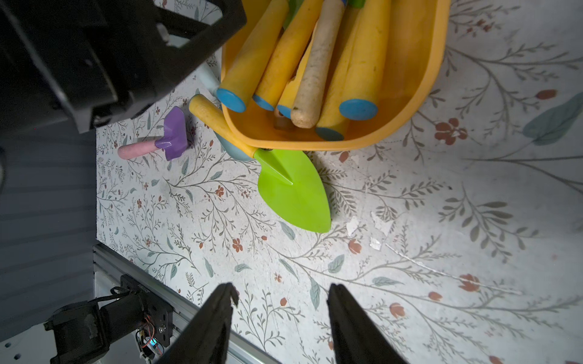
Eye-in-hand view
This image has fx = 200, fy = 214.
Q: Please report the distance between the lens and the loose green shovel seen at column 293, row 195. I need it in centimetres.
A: About 22.5 centimetres.
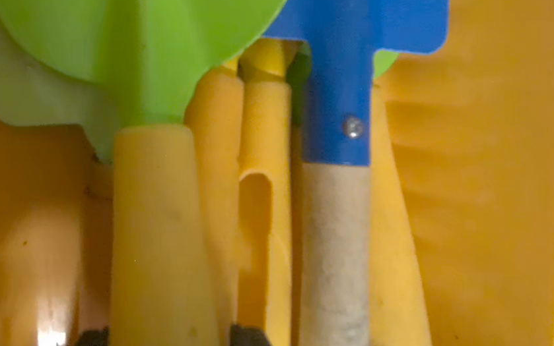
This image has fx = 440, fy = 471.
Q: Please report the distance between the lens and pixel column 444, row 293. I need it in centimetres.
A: About 18.1 centimetres.
